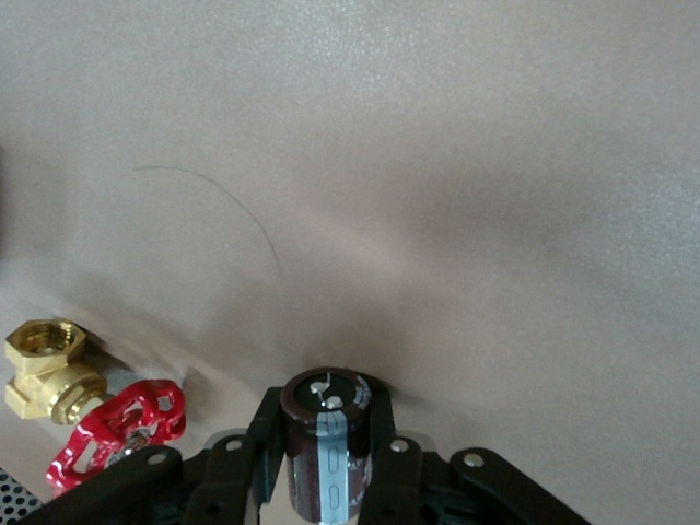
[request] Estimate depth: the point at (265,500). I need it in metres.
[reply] approx. 0.128 metres
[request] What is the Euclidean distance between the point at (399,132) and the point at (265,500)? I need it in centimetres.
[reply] approx. 11.7 centimetres
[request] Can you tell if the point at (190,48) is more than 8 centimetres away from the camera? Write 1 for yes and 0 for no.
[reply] 1
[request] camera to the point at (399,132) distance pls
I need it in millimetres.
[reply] approx. 123 millimetres
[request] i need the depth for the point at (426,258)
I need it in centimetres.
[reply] approx. 13.4 centimetres
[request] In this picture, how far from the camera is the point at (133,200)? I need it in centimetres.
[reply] approx. 15.3 centimetres
